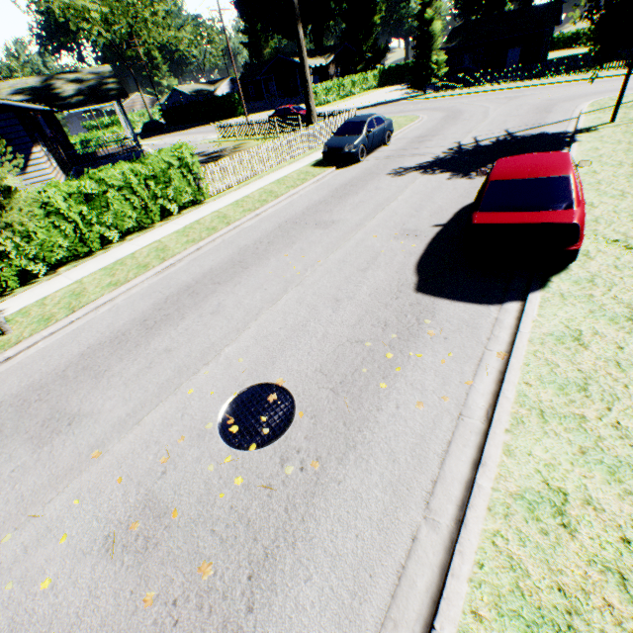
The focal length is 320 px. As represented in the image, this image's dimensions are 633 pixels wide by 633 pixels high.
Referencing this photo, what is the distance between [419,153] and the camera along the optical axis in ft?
48.4

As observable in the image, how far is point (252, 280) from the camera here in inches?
306

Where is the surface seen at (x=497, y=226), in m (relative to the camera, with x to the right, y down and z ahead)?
(3.22, -1.59, 5.62)

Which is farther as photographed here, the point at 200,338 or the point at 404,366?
the point at 200,338

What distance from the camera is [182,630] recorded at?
2.87 meters

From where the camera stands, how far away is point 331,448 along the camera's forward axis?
4020mm

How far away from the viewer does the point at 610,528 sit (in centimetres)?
287

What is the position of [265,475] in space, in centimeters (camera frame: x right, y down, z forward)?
(-62, 195, 388)

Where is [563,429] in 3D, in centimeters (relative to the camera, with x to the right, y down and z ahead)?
(284, 130, 364)

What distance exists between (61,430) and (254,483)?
3.44m

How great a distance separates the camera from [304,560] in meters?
3.15

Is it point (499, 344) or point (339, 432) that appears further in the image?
point (499, 344)

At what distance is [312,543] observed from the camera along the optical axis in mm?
3248

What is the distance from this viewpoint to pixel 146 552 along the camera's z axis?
342 cm

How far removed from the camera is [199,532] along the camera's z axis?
3490 millimetres

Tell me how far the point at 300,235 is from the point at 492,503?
7943 millimetres

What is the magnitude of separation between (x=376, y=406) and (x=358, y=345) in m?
1.25

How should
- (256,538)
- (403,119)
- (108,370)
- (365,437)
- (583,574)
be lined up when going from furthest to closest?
(403,119)
(108,370)
(365,437)
(256,538)
(583,574)

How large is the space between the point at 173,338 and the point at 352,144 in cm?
1255

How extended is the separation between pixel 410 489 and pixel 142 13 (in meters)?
100

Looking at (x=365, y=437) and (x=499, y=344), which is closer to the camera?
(x=365, y=437)

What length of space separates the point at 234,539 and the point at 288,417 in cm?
153

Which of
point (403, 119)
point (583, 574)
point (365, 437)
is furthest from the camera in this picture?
point (403, 119)
